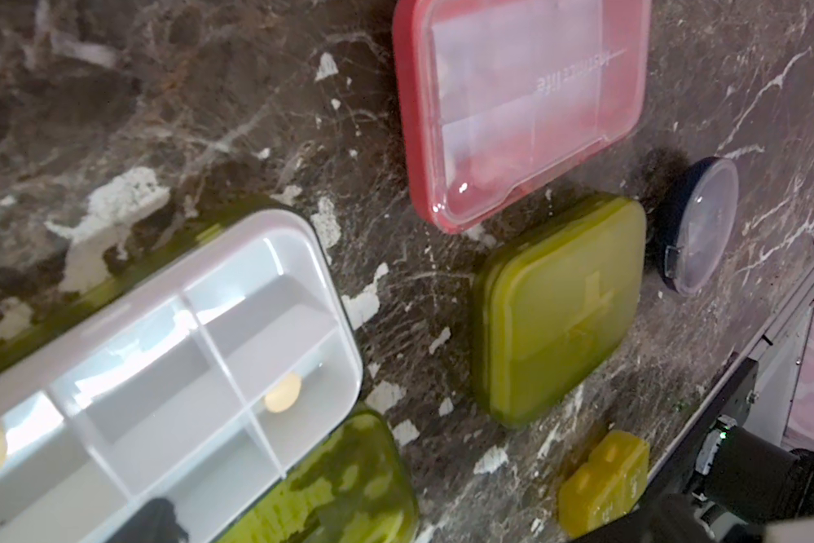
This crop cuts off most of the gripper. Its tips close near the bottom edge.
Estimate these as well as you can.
Reaching the pink box located at (525,78) means the fingers travel 34 mm to the right, 50 mm up and 96 mm forward.
